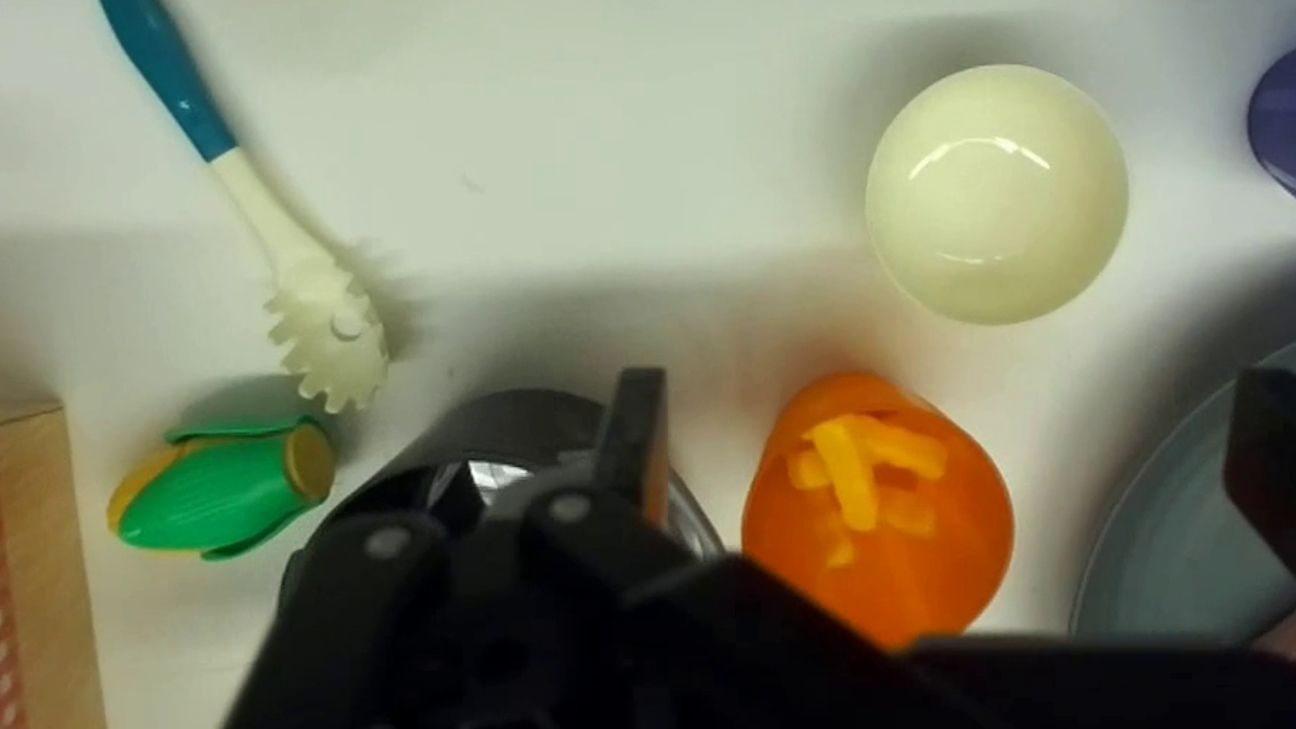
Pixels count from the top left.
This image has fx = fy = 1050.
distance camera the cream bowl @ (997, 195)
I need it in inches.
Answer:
13.4 inches
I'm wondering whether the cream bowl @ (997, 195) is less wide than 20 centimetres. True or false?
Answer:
true
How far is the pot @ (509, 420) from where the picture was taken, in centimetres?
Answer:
32.1 centimetres
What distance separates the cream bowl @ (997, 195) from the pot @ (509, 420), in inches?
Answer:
6.8 inches
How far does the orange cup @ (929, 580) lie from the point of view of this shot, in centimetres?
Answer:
30.3 centimetres
